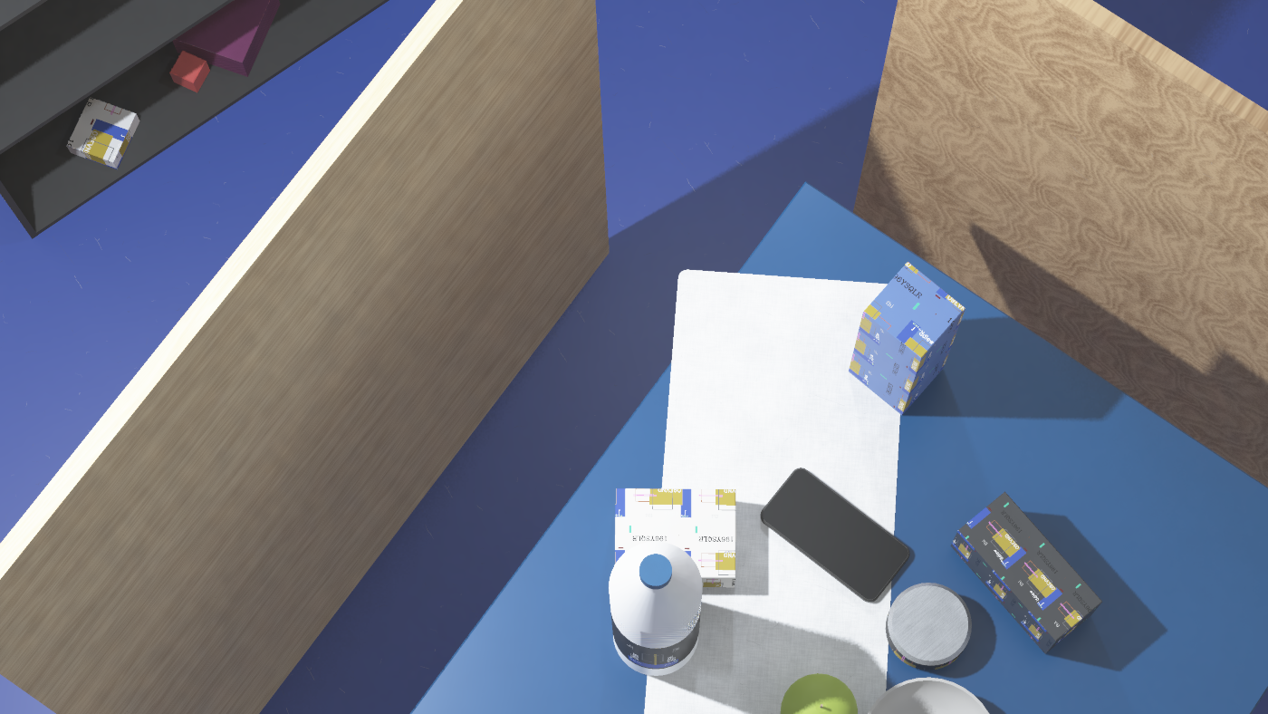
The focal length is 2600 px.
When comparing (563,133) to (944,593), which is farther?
(563,133)

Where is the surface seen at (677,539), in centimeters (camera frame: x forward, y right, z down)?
(264.4, 4.4, 18.5)

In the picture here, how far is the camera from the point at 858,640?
104.85 inches

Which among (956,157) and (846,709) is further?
(956,157)

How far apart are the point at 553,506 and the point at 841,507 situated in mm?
841

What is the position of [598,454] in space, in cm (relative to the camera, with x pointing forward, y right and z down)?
(349.0, -4.8, 13.0)

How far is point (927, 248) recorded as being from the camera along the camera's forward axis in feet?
10.70

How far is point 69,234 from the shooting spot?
3586 mm

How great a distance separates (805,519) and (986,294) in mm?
682

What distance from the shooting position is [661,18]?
367.1 cm

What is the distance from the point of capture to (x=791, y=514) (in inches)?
106.03

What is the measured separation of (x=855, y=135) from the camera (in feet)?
11.87

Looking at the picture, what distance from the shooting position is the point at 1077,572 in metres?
2.68

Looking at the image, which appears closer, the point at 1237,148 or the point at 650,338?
the point at 1237,148

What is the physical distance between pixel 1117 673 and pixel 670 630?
512mm

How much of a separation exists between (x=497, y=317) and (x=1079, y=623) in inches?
36.40

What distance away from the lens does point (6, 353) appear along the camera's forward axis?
11.606ft
